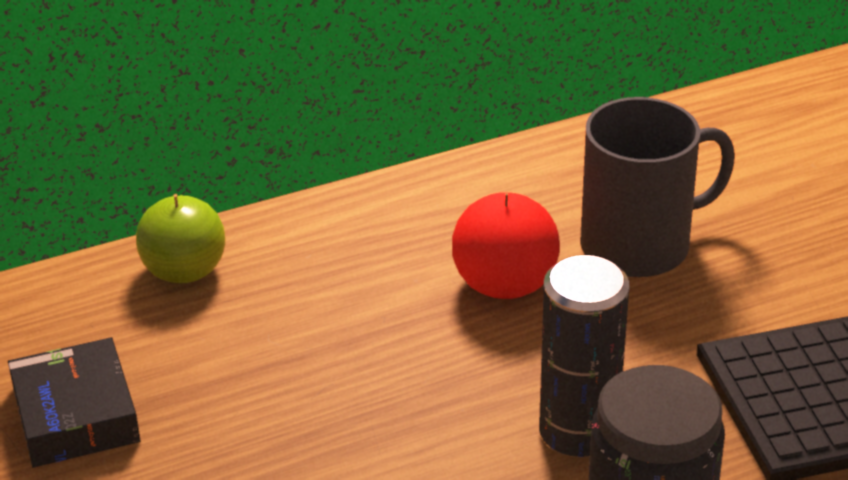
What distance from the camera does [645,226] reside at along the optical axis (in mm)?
1324

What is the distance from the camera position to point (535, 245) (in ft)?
4.24

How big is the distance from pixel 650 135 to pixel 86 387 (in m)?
0.45

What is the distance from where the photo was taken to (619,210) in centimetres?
132.0

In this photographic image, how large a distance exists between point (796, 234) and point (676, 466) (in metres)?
0.39

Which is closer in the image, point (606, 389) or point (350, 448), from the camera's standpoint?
point (606, 389)

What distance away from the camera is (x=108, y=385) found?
122.9cm

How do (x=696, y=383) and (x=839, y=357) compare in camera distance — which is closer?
(x=696, y=383)

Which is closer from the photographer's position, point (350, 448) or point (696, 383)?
point (696, 383)

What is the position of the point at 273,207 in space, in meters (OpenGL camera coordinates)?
(-0.117, 0.025, -1.427)

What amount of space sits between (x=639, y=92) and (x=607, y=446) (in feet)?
3.29

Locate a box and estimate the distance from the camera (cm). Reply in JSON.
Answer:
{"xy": [73, 402], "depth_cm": 121.7}

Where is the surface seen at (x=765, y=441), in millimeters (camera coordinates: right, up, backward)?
(223, -131, -1197)

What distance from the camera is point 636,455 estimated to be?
1045 mm

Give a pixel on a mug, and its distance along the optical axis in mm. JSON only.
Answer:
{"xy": [645, 194], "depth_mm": 1306}

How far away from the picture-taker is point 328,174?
1899 millimetres

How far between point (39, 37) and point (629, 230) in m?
0.63

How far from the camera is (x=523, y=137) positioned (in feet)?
4.91

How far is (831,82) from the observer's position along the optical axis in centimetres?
155.4
